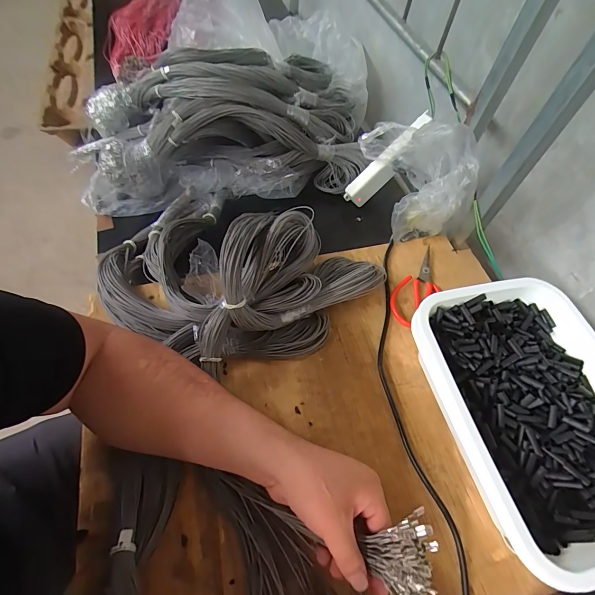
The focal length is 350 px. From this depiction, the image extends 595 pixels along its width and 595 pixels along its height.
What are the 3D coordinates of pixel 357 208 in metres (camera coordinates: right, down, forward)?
(0.120, -0.181, 0.699)

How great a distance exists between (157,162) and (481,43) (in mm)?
577

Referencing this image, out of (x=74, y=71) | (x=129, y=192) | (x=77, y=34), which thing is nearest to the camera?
(x=129, y=192)

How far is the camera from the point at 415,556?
279mm

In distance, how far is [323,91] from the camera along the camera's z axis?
0.742 metres

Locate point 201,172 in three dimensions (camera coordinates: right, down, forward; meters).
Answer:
(-0.184, -0.240, 0.666)

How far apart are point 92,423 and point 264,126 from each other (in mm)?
527

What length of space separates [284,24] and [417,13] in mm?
328

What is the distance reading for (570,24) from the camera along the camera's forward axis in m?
0.456

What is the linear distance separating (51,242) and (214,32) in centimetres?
123.3

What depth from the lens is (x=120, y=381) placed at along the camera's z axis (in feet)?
1.128

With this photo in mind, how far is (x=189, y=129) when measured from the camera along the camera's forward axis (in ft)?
1.894

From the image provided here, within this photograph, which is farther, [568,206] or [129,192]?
[129,192]

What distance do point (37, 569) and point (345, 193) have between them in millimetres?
730

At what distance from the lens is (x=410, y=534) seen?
0.953ft

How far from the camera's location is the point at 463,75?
60.7cm

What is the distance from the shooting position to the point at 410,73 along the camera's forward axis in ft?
2.804

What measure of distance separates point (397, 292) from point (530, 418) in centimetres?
22.8

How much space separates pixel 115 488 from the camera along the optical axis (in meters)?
0.372

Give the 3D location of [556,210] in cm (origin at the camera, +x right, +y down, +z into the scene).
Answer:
(37.4, -12.5, 49.8)

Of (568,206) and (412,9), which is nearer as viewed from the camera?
(568,206)

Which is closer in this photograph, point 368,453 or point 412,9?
point 368,453

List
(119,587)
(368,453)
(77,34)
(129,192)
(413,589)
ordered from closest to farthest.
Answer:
(413,589), (119,587), (368,453), (129,192), (77,34)
